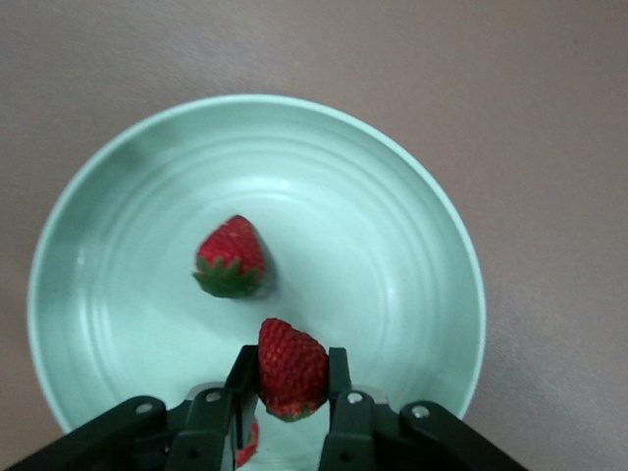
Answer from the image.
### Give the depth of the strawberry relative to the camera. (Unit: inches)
approx. 5.4 in

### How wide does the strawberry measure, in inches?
approx. 1.0 in

